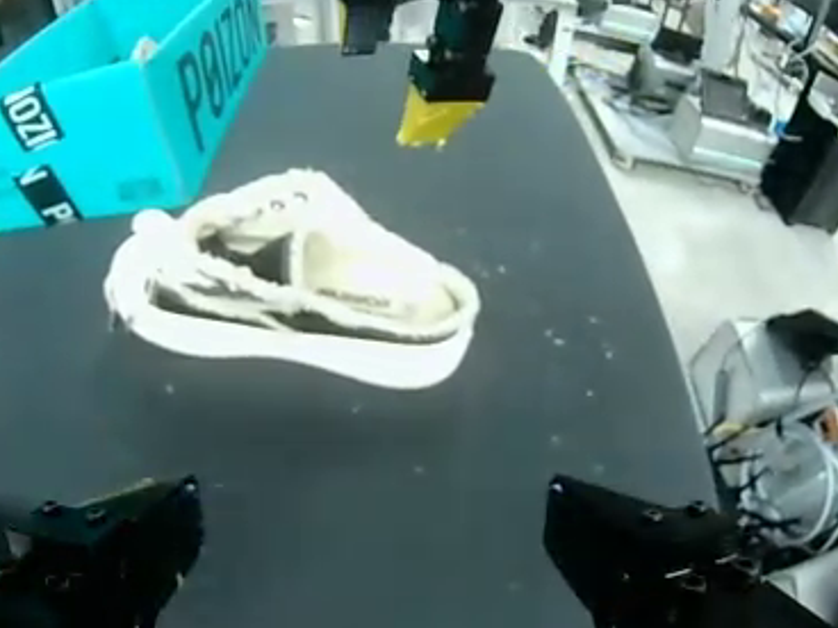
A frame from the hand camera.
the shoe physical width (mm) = 115
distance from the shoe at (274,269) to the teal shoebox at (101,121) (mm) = 219
